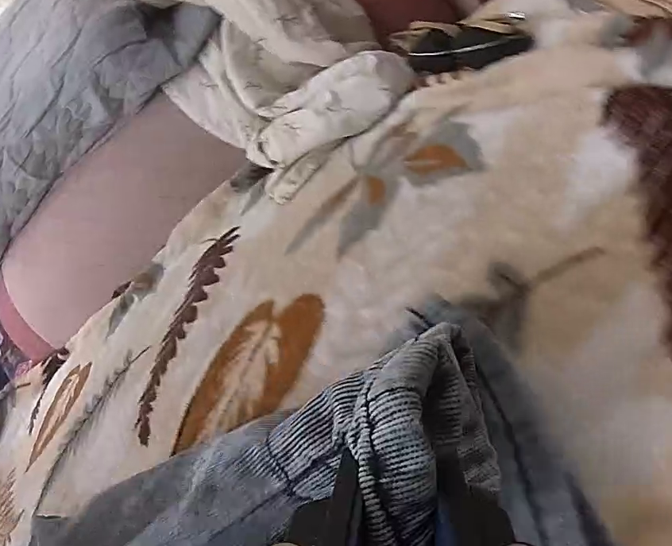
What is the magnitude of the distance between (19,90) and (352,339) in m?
0.57

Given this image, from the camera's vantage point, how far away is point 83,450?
427mm

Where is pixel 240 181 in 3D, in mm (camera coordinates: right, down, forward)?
(-111, -106, 552)

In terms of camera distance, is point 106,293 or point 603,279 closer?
point 603,279

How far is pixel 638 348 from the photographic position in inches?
6.21

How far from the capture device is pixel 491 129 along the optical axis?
0.31m

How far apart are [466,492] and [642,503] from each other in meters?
0.08

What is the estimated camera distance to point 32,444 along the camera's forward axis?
56.3 cm

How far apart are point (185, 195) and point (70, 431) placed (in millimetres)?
310

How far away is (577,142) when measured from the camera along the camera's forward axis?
24.7 centimetres

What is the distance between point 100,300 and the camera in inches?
25.20

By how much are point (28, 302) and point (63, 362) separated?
0.11m

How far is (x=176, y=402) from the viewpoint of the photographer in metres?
0.36

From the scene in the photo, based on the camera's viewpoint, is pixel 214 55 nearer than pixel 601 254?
No

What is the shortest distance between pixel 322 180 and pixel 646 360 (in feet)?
1.06

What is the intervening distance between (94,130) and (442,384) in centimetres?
58.1

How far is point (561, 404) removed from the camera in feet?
0.55

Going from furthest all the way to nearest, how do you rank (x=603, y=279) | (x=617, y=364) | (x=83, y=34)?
(x=83, y=34) → (x=603, y=279) → (x=617, y=364)

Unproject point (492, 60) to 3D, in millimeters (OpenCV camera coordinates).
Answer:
(119, -174, 351)

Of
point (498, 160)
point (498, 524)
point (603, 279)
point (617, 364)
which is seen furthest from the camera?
point (498, 160)

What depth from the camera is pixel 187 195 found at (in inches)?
22.83

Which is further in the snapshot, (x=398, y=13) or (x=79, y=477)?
(x=398, y=13)

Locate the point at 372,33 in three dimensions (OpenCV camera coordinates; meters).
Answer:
(0.034, -0.267, 0.496)
